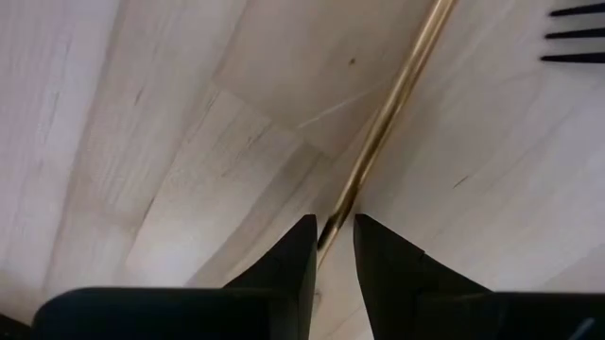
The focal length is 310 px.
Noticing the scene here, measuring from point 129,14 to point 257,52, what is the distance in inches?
1.60

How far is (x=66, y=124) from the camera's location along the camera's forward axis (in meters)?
0.110

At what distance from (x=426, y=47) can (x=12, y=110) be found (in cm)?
14.3

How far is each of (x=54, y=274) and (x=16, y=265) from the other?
0.71 inches

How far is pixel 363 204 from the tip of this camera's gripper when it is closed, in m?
0.014

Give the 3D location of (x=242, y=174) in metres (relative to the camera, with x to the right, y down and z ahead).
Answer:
(-0.023, 0.000, 0.112)

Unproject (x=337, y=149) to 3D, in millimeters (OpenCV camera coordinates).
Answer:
(11, -8, 104)

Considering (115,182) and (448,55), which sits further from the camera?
(115,182)

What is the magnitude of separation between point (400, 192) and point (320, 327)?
78 millimetres

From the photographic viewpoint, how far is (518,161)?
0.329 feet

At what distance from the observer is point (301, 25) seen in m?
0.089

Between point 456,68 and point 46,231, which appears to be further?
point 46,231

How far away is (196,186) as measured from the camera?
0.116 metres

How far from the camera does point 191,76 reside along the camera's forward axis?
0.099 meters

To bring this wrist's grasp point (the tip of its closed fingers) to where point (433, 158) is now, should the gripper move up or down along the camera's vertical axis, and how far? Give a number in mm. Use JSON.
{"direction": "up", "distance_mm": 24}

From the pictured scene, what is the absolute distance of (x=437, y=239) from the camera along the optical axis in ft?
0.380

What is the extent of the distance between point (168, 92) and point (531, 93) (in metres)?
0.114

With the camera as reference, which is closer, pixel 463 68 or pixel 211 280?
pixel 463 68

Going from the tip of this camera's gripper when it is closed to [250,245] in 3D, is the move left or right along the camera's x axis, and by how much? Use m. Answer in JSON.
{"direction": "left", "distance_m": 0.032}

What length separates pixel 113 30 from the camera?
9.5 cm

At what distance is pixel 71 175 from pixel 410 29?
0.133 metres

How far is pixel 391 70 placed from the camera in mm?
92

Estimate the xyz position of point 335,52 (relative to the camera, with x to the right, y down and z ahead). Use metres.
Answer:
(0.009, -0.036, 0.092)

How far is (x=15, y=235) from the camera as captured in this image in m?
0.135

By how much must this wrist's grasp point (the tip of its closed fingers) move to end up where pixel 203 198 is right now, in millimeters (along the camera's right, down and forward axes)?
(-49, -9, 8)
